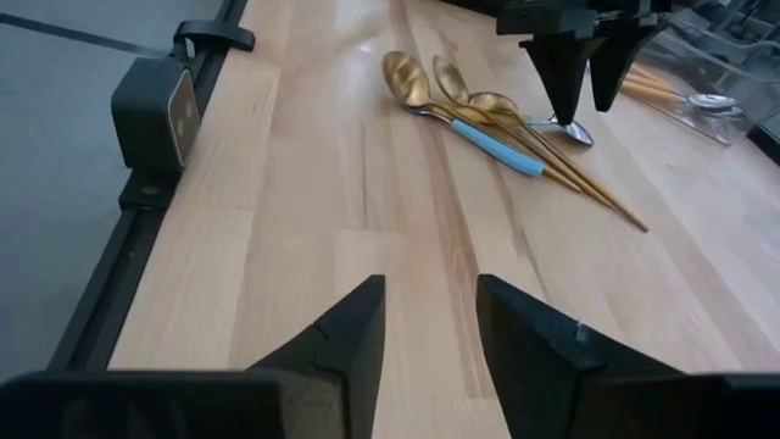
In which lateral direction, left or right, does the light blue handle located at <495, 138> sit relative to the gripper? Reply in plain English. Right, as far as I can tell.
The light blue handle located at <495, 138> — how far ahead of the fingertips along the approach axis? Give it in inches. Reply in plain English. Something like 10.1 inches.
